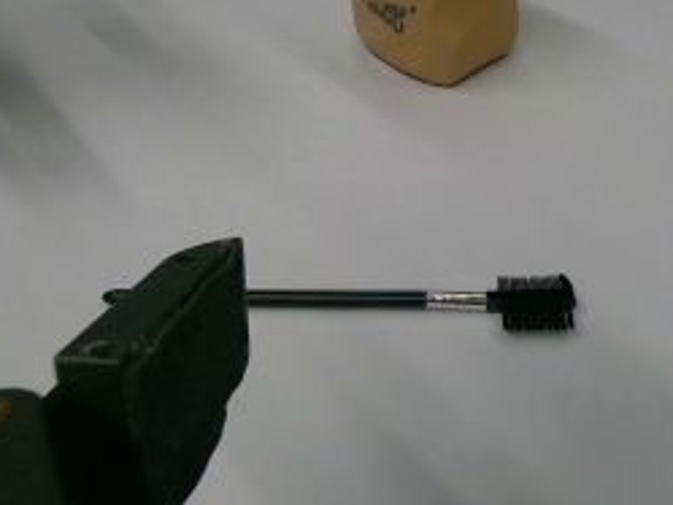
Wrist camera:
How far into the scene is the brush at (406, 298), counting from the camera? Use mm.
200 millimeters.
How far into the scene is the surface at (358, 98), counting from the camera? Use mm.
280 millimeters.
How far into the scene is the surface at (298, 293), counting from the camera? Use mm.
210 millimeters.
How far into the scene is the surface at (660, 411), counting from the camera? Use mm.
164 millimeters.
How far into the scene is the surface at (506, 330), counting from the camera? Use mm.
188 millimeters.
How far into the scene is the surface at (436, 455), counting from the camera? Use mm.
168 millimeters.
